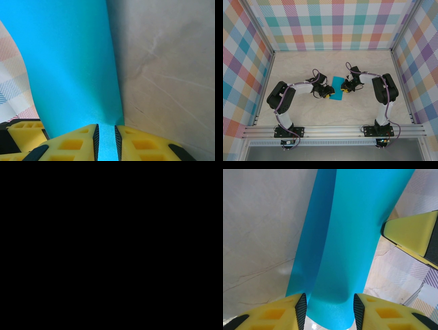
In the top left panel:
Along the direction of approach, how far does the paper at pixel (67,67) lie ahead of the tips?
1.2 cm
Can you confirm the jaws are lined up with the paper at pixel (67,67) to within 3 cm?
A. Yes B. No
B.
